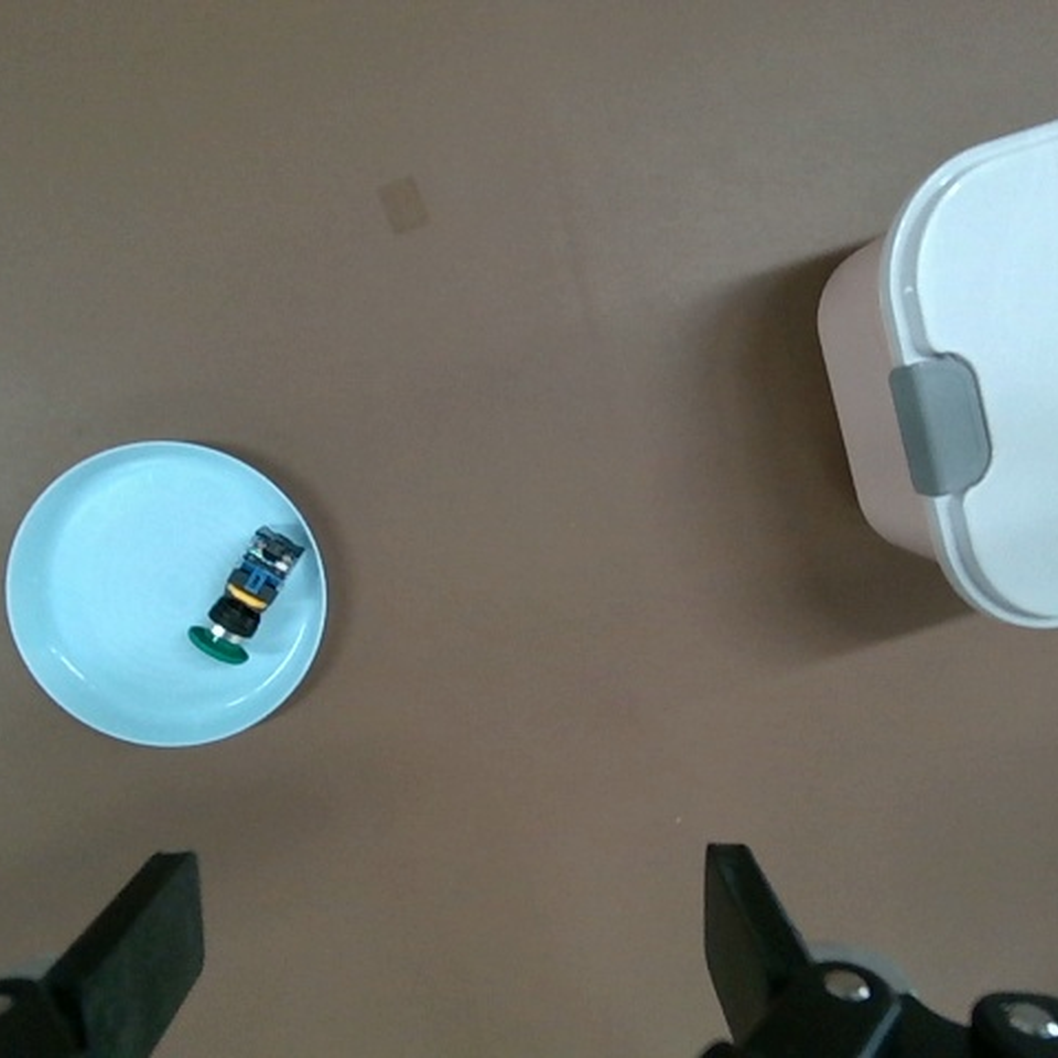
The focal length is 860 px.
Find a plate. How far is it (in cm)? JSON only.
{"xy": [124, 552], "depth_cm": 51.6}
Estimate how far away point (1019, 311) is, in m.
0.39
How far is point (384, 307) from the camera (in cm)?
51.5
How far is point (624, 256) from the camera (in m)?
0.53
